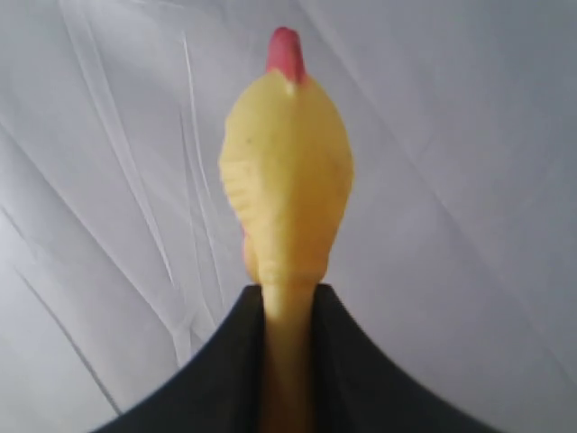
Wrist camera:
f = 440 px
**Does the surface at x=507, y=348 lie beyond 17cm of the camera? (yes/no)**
yes

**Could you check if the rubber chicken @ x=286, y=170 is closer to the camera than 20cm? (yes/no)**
yes

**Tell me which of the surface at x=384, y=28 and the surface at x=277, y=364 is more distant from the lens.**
surface at x=384, y=28

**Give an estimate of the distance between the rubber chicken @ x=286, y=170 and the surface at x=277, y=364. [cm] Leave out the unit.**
4.1

